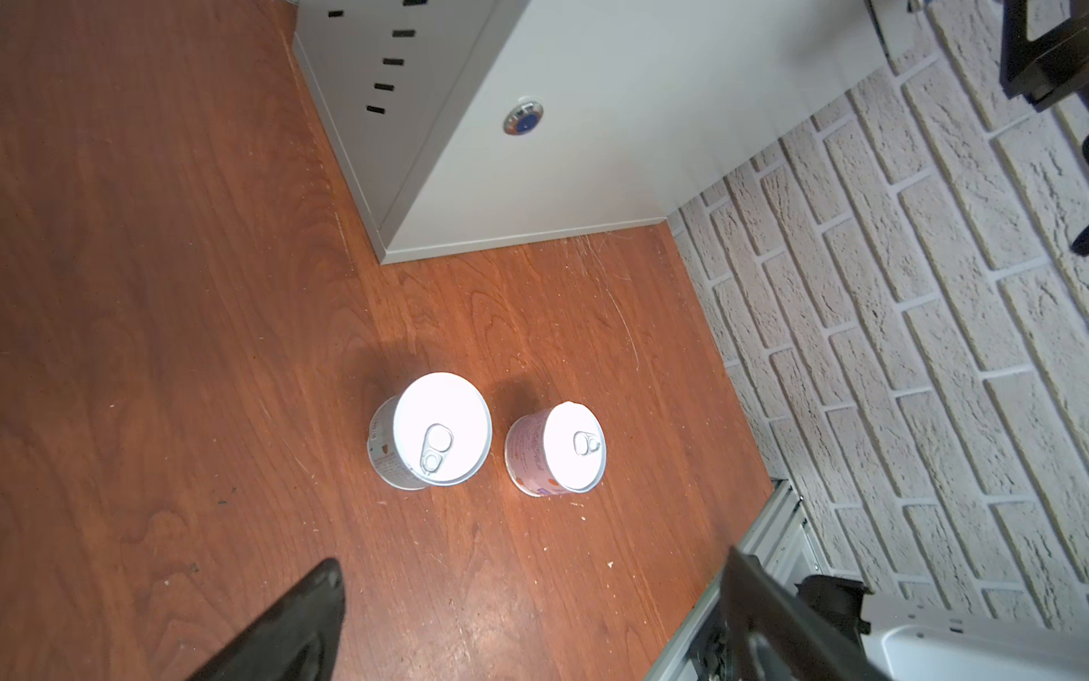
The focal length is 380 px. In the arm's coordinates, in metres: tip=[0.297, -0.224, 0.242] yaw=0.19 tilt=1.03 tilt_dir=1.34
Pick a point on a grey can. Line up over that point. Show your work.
Grey can: at (433, 433)
Spot straight below the gripper: (339, 557)
Error right in the picture ≈ 0.036 m
Error up in the picture ≈ 0.074 m
Picture right, in the arm's axes = (cos(yaw), sin(yaw)) = (cos(0.19), sin(0.19)) = (0.982, 0.189)
Picture up, in the arm's axes = (-sin(yaw), cos(yaw)) = (-0.189, 0.982)
Move = error right × picture right + error up × picture up = 0.036 × (0.982, 0.189) + 0.074 × (-0.189, 0.982) = (0.021, 0.079) m
Goal = tip + move = (0.297, -0.224) + (0.021, 0.079) = (0.318, -0.145) m
Distance to move = √(0.021² + 0.079²) = 0.082 m
Lined up before moving (within 0.02 m)? 0.082 ≥ 0.02, so no
